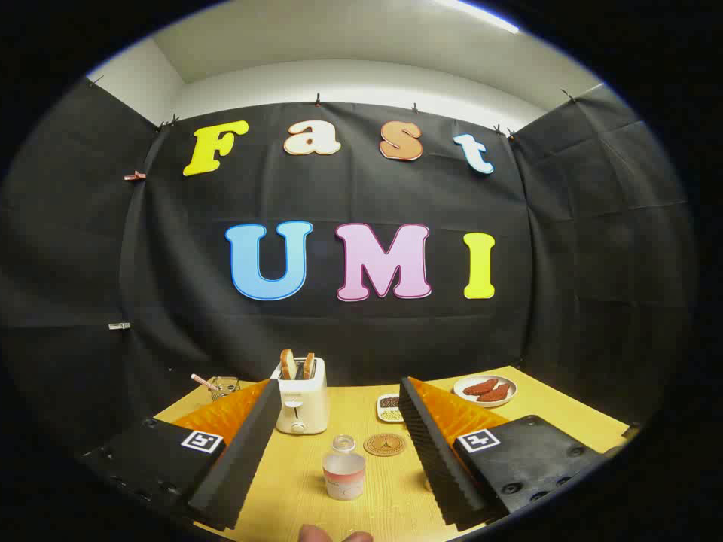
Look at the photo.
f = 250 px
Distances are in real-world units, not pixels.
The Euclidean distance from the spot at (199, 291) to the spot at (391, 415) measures 0.738 metres.
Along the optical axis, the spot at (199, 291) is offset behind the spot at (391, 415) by 0.191 metres.
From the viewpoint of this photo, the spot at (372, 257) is 0.849 metres away.
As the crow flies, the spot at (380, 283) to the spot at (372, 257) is 0.108 metres.
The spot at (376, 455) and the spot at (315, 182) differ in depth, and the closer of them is the spot at (376, 455).
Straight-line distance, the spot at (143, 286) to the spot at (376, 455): 0.972 metres.
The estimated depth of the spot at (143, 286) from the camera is 0.654 metres.
